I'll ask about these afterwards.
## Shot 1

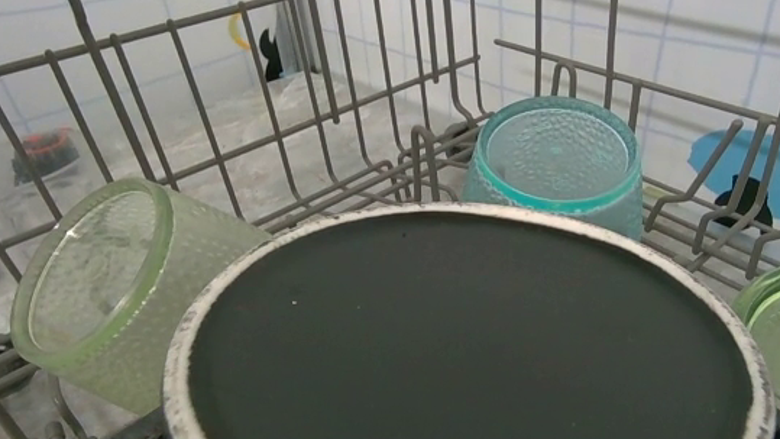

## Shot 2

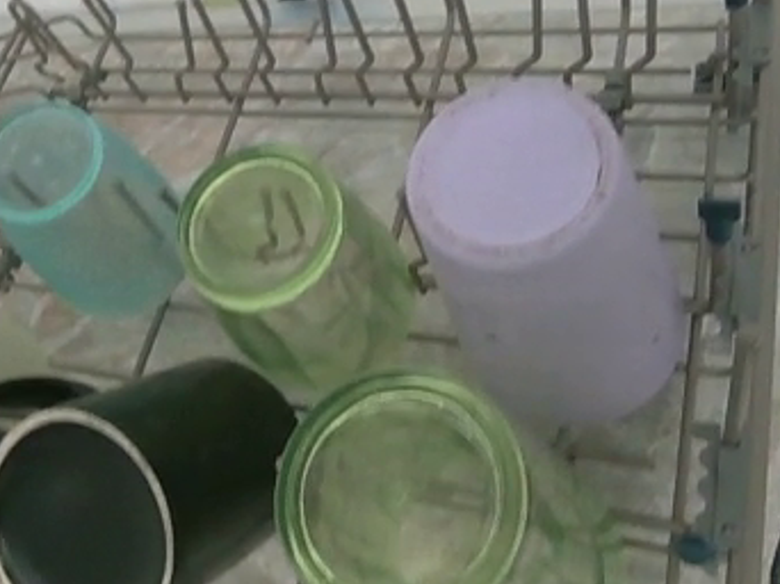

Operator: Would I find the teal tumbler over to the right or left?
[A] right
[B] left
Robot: [B]
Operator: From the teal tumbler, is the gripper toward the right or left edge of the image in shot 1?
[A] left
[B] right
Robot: [A]
